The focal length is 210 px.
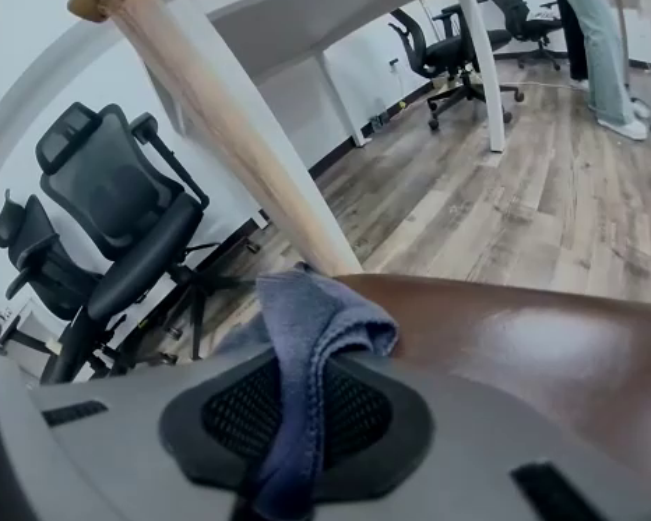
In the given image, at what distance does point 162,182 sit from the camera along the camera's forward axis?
0.741 m

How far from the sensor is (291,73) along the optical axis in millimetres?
949

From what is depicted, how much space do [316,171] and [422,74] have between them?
0.908 m

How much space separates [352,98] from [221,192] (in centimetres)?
109.4

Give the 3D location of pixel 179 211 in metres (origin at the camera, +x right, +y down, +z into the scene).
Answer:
(-0.434, -0.143, 0.535)

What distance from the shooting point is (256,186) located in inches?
4.37

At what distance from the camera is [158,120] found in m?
0.709

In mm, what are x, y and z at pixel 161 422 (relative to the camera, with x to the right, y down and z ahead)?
(-41, 43, 38)

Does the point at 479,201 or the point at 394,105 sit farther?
the point at 394,105

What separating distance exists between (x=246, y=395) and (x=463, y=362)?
98mm

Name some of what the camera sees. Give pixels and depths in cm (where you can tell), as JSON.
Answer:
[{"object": "cloth", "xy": [313, 331], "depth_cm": 9.3}, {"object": "seat", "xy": [567, 347]}]

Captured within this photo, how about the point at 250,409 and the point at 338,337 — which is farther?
the point at 338,337

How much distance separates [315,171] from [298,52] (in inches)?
28.21

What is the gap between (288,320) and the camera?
0.312 feet

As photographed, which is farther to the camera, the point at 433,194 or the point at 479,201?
the point at 433,194

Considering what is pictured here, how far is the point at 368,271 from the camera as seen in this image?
2.255 ft

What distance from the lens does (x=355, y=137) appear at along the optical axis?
1.337 m

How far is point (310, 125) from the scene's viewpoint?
3.813 feet
